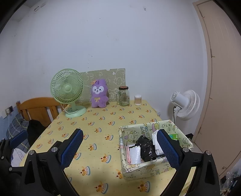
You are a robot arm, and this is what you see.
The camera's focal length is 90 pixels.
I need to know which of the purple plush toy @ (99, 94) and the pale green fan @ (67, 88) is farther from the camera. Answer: the purple plush toy
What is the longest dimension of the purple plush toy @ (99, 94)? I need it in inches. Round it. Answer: ~9 in
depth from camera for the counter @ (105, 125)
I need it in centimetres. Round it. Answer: ~48 cm
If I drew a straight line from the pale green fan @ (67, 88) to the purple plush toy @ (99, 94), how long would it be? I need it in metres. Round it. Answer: ~0.26 m
